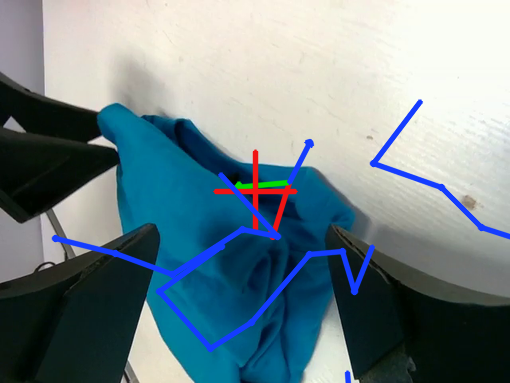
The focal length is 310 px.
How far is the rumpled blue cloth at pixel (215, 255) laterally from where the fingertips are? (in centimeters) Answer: Left 1.5 centimeters.
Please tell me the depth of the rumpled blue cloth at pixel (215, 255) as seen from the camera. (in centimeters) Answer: 17.1 centimeters.
